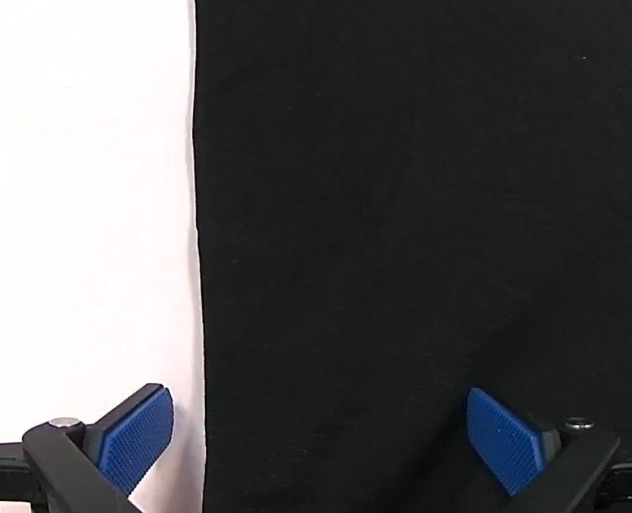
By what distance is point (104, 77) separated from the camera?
22.0 cm

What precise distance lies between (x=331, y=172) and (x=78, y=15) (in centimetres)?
16.0

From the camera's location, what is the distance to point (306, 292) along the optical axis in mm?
169

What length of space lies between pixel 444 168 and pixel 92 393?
0.137 meters

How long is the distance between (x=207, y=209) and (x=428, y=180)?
7.5 cm

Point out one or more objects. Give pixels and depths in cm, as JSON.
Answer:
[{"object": "pale table", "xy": [51, 258], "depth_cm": 17.6}]

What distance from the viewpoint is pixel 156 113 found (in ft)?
0.688

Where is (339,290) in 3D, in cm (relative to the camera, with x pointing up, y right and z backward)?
(-1.0, 0.7, -16.9)

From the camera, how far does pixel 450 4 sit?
0.244 m

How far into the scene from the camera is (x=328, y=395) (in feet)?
0.503

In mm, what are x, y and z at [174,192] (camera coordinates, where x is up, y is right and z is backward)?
(22, -49, -191)

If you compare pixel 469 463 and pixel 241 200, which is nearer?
pixel 469 463

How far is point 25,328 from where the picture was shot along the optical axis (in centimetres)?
16.3

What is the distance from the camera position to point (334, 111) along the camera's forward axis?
8.12 inches

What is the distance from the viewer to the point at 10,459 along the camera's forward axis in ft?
0.283

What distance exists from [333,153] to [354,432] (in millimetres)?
96

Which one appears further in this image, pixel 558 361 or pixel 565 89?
pixel 565 89

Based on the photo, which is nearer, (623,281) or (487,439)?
(487,439)
